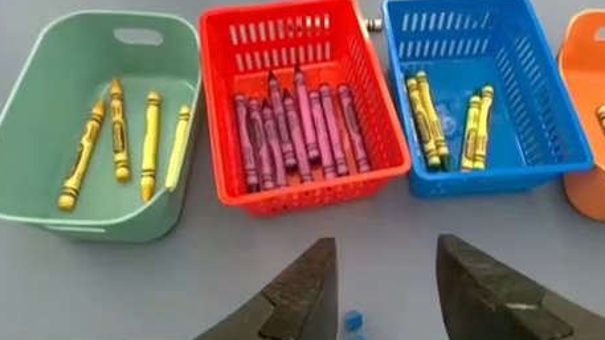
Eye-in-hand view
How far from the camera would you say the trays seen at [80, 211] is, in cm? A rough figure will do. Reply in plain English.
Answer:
The trays seen at [80, 211] lies at roughly 30 centimeters from the camera.
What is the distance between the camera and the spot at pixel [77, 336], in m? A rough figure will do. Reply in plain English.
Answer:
From where the picture was taken, the spot at pixel [77, 336] is about 0.27 meters away.
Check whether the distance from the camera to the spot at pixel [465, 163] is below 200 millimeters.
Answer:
no
